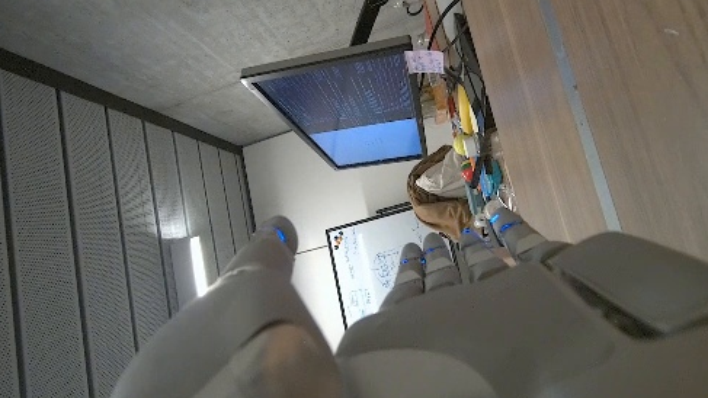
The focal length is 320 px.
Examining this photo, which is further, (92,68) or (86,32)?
(92,68)

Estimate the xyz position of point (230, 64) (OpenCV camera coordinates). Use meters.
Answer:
(-0.611, -0.618, 1.687)

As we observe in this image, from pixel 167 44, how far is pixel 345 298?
155.3 cm

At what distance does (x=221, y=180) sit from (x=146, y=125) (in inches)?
23.23

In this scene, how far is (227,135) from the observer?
2.446 metres

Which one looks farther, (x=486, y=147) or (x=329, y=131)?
(x=329, y=131)

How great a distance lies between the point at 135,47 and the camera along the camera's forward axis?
4.817 ft

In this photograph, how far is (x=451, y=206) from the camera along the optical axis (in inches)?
49.12

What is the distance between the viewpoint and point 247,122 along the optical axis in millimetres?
2318

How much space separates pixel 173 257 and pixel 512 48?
191.8 cm

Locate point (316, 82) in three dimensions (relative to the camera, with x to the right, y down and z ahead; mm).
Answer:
(-80, -236, 725)

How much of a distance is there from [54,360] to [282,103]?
1275 mm

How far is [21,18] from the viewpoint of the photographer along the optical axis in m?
1.245

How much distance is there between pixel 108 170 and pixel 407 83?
1.551 m

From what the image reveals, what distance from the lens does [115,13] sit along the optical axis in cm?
129.0

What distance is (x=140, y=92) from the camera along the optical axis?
5.783 ft

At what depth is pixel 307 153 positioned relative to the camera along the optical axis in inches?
101.85

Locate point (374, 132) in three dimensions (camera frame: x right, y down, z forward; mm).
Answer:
(63, -175, 934)

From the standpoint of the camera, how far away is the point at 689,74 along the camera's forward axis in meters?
0.130

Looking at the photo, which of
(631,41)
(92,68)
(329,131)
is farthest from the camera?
(92,68)

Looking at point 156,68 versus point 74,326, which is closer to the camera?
point 74,326

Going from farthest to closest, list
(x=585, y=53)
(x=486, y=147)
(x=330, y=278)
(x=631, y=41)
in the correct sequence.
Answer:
1. (x=330, y=278)
2. (x=486, y=147)
3. (x=585, y=53)
4. (x=631, y=41)

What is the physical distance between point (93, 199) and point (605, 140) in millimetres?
1850
